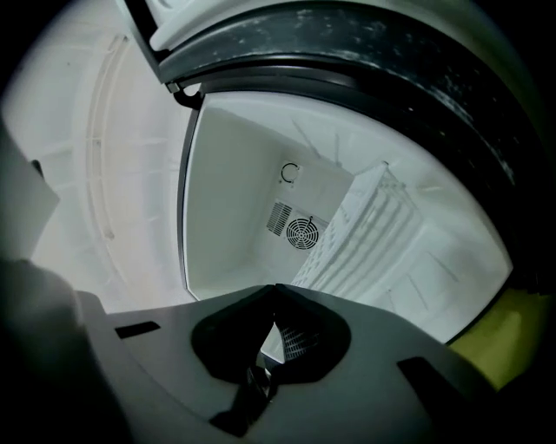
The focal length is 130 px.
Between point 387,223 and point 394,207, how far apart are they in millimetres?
36

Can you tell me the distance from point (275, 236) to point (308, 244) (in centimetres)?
9.4

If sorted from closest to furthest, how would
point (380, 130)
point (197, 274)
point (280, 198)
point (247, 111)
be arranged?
point (380, 130) → point (247, 111) → point (197, 274) → point (280, 198)

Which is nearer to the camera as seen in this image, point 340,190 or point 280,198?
point 340,190

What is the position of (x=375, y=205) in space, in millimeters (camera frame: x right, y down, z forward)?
(207, -29, 237)

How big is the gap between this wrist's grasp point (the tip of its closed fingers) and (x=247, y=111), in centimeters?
16.7

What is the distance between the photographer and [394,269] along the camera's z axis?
231 mm

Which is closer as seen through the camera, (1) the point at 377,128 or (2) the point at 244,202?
(1) the point at 377,128

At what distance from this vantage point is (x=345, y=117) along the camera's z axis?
2.67 inches

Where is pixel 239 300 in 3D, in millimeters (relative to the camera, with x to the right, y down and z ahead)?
(-24, 51, 73)

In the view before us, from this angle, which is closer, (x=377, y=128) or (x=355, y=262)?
(x=377, y=128)

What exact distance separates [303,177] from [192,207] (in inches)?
9.10

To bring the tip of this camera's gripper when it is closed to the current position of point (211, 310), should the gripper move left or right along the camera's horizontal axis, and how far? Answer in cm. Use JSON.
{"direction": "left", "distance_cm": 2.8}

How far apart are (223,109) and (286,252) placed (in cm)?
33.7

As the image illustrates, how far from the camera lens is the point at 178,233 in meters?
0.19

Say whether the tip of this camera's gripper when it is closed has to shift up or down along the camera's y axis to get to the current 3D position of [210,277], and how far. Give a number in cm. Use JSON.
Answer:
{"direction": "down", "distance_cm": 9.4}

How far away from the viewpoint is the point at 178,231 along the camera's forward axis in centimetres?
19.0

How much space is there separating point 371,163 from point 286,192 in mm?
214

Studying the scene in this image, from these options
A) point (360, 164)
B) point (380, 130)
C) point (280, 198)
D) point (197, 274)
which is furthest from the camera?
point (280, 198)

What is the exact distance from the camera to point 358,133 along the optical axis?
72mm

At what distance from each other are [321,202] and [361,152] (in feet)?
0.61

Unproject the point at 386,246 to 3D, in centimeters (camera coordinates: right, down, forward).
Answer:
(24.5, 6.1, 24.1)

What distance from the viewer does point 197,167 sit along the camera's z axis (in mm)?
149

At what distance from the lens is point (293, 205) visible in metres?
0.32

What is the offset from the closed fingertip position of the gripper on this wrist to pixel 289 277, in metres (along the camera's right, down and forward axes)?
(0.045, 0.123, 0.267)

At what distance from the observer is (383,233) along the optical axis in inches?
9.44

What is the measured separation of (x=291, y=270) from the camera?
0.37m
